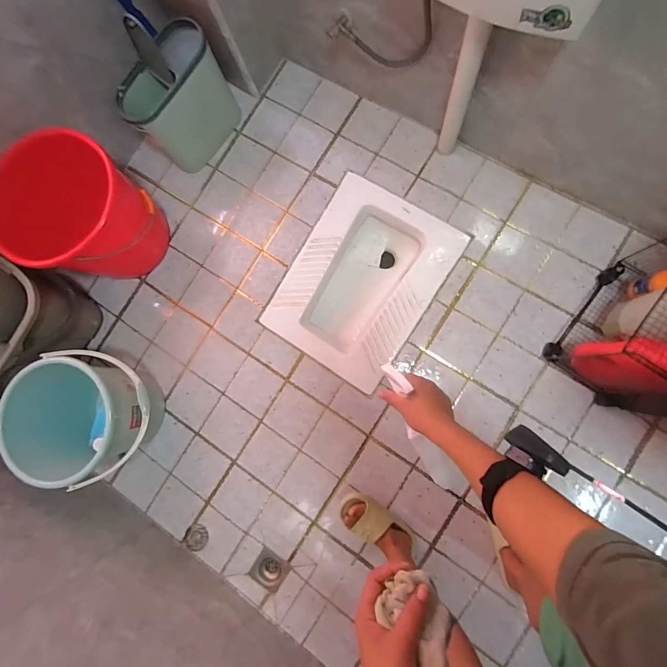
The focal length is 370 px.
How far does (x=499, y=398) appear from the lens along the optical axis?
106.4 centimetres

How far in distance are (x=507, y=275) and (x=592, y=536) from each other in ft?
2.99

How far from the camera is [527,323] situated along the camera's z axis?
1081 mm

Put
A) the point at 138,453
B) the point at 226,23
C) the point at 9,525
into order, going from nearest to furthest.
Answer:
the point at 9,525 → the point at 226,23 → the point at 138,453

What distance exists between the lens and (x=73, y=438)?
1030mm

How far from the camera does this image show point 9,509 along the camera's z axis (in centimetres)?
91.3

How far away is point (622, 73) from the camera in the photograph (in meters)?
0.73

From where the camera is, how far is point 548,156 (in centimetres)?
101.2

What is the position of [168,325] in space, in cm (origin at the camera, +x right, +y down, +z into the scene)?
(-53.4, -2.7, 119.3)

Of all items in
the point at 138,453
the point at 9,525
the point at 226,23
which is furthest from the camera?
the point at 138,453

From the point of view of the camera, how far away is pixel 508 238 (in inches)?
44.15

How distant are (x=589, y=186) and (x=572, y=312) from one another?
0.35 m

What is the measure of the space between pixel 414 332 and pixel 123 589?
3.241 ft

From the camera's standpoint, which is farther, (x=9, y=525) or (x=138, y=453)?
(x=138, y=453)

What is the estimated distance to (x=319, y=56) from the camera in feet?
3.74

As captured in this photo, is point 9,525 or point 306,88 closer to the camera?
point 9,525

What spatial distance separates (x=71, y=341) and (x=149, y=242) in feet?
1.22

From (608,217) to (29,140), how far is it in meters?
1.53

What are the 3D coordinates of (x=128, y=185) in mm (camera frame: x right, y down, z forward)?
(-559, -406, 995)

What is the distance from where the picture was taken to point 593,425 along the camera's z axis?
104.4 centimetres

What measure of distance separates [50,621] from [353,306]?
3.589ft

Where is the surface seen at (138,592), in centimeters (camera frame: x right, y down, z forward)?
(-47.3, 62.7, 90.6)

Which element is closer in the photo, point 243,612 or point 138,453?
point 243,612
